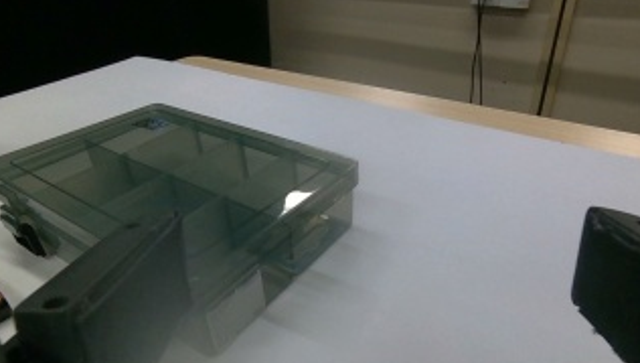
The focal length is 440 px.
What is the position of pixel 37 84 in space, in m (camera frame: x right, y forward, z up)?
(-0.569, 0.921, 0.196)

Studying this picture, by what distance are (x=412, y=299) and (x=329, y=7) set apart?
1537 millimetres

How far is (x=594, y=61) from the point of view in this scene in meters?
1.283

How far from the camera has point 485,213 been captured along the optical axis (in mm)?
291

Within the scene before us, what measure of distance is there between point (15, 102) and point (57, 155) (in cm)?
29.2

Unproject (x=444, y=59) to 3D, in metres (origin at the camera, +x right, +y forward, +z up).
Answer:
(0.425, 1.492, 0.413)

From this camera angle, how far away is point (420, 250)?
0.264 metres

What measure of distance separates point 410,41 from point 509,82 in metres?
0.360

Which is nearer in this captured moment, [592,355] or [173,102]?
[592,355]

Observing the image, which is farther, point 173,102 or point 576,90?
point 576,90

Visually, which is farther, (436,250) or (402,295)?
(436,250)

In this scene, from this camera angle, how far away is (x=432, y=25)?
145.4cm

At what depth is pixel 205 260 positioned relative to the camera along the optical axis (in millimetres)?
198

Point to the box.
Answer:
[165, 169]

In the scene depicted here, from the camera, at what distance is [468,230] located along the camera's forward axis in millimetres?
278

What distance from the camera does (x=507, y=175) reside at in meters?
0.332

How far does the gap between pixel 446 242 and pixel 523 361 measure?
0.089m

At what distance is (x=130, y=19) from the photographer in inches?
41.13
